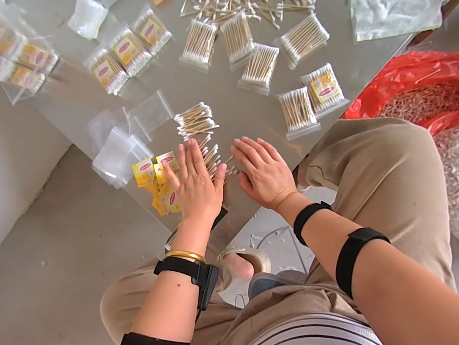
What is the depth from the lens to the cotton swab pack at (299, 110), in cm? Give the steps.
Edge pixels: (289, 91), (305, 135)
Physical size across the view: about 9.1 cm
Apparent size = sqrt((305 - 289)^2 + (135 - 91)^2) = 47 px
Focal length: about 220 px
Distance = focal length * physical size / apparent size = 220 * 9.1 / 47 = 42.6 cm
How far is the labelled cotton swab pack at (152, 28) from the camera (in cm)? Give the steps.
Edge pixels: (140, 13), (165, 45)
Physical size across the view: about 8.7 cm
Apparent size = sqrt((165 - 140)^2 + (45 - 13)^2) = 41 px
Distance = focal length * physical size / apparent size = 220 * 8.7 / 41 = 46.7 cm
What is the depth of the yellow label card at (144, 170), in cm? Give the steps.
Edge pixels: (141, 160), (149, 186)
Physical size across the view: about 5.9 cm
Apparent size = sqrt((149 - 141)^2 + (186 - 160)^2) = 27 px
Distance = focal length * physical size / apparent size = 220 * 5.9 / 27 = 48.1 cm
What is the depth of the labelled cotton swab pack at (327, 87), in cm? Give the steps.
Edge pixels: (313, 71), (332, 111)
Physical size across the view: about 8.5 cm
Apparent size = sqrt((332 - 313)^2 + (111 - 71)^2) = 44 px
Distance = focal length * physical size / apparent size = 220 * 8.5 / 44 = 42.5 cm
